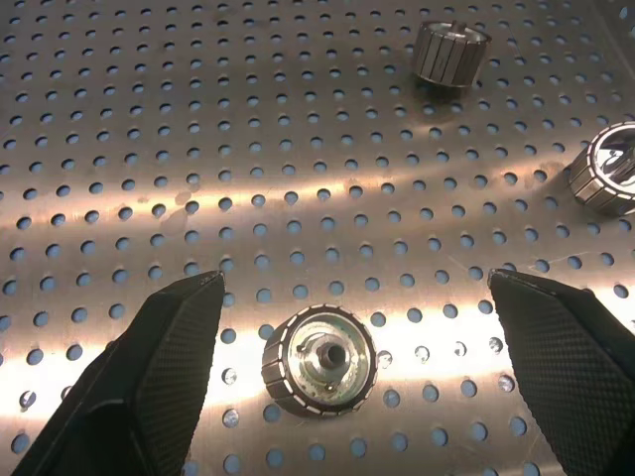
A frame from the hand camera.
**Which one is closer up, the surface at column 88, row 345 or the metal rollers near column 319, row 359?
a. the metal rollers near column 319, row 359
b. the surface at column 88, row 345**
a

**What's the z-distance of the surface at column 396, row 359 from the camera?
a. 0.258 m
b. 0.116 m
c. 0.173 m
d. 0.078 m**
c

**distance the surface at column 270, row 358 and the metal rollers near column 319, row 359
[m]**
0.022 m.

**How far away does the surface at column 169, row 189 sit from the point where this was shot?
a. 0.204 m
b. 0.086 m
c. 0.132 m**
a

